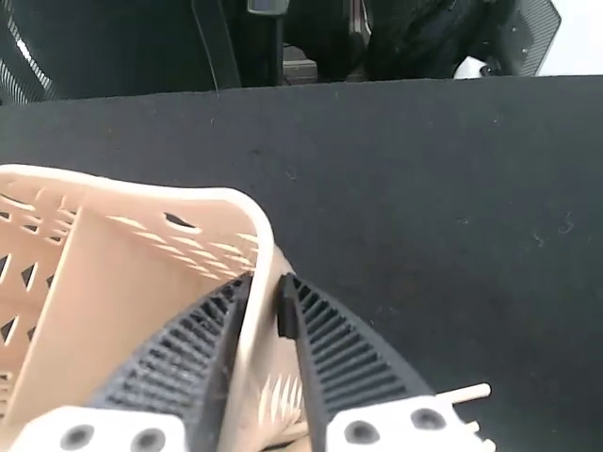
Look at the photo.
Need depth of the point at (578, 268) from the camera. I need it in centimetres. The camera is 25.7 cm from the point at (578, 268).
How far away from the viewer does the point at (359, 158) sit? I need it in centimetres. Estimated at 33.0 cm.
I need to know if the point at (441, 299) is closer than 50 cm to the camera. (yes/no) Yes.
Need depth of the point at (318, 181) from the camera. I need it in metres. About 0.324 m.
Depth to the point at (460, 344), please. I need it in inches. Approximately 9.6 in.
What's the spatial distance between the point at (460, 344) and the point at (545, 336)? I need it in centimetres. Just about 4.6 cm.
